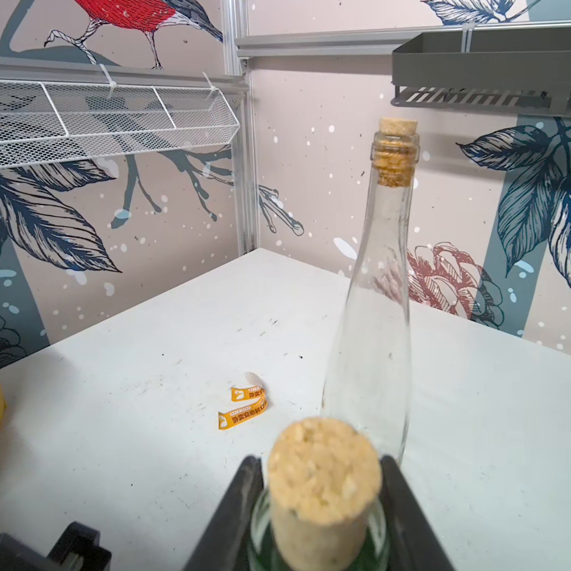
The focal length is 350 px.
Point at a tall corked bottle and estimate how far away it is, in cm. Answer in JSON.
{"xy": [368, 379], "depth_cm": 25.4}
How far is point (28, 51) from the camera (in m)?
0.491
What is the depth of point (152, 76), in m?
0.596
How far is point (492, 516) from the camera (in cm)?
34.5
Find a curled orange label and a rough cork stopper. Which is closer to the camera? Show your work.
Curled orange label: at (234, 417), depth ~ 43.3 cm
Rough cork stopper: at (396, 149), depth ~ 20.6 cm
Comparison: 20.6 < 43.3
Closer to the camera: rough cork stopper
